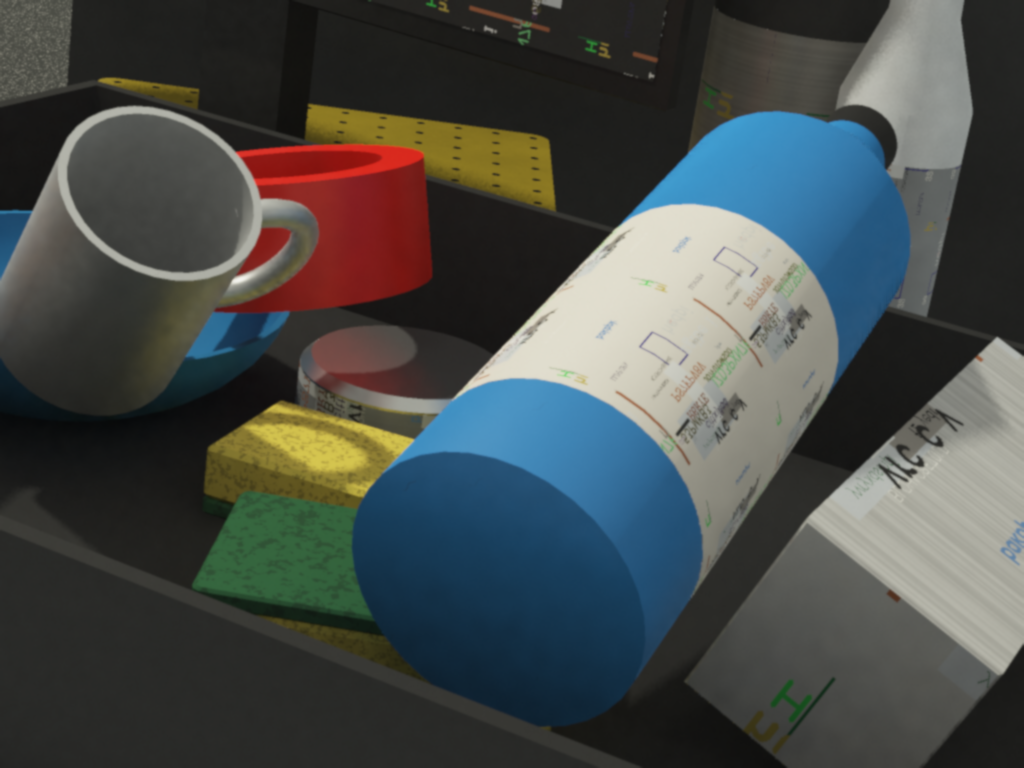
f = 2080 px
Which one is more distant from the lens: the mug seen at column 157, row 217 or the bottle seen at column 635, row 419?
the mug
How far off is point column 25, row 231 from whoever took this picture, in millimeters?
approx. 705 millimeters
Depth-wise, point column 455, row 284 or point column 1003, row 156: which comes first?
point column 455, row 284
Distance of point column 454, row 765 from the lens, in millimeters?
approx. 508 millimeters
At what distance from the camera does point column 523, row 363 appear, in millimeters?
approx. 577 millimeters
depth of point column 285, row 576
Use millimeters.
approx. 624 millimeters
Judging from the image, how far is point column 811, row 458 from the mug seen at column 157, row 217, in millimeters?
approx. 300 millimeters
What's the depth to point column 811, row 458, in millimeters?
approx. 876 millimeters
